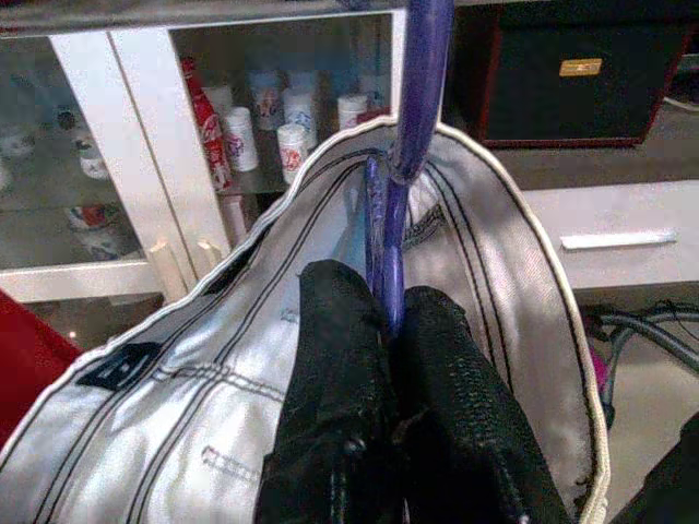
Q1. Which is the more distant of pixel (426,421) and pixel (210,178)?
(a) pixel (426,421)
(b) pixel (210,178)
A1. b

Q2. Please tell me the depth of pixel (587,369) as seen from the camera.
(a) 100 millimetres
(b) 195 millimetres
A2. a

Q3. What's the z-distance of pixel (619,94) from the camera?
(a) 585 millimetres
(b) 1020 millimetres
(c) 193 millimetres
(d) 336 millimetres
A3. a

Q4. Pixel (276,365) is how far from the camera?
(a) 289 millimetres
(b) 145 millimetres
A4. b

Q5. What is the Euclidean distance between pixel (276,365) and pixel (692,224)?
(a) 737 millimetres
(b) 7401 millimetres
(c) 1591 millimetres
(d) 3431 millimetres
A5. a

